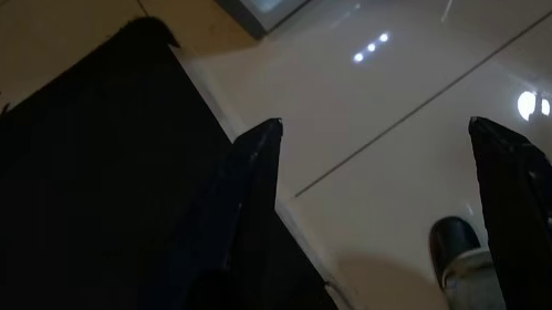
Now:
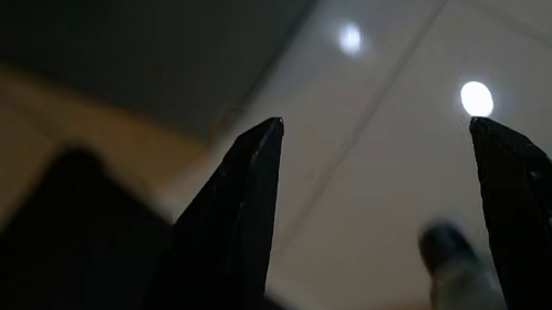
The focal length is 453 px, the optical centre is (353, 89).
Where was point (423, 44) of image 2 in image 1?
[538, 33]
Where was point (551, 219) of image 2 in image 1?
on the gripper
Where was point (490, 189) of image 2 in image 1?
on the gripper
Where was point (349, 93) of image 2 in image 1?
[443, 56]
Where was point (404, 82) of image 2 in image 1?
[503, 65]
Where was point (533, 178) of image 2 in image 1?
on the gripper
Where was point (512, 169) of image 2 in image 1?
on the gripper
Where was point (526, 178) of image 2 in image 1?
on the gripper
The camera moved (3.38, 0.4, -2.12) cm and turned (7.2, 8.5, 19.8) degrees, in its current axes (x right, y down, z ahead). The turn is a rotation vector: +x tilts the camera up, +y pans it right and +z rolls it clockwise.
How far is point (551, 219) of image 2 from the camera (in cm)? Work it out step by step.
Same point in image 1: it moves with the camera, so can't triangulate
Depth ≈ 7.4 cm
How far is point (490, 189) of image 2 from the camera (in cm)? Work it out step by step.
Same point in image 1: it moves with the camera, so can't triangulate
Depth ≈ 9.9 cm
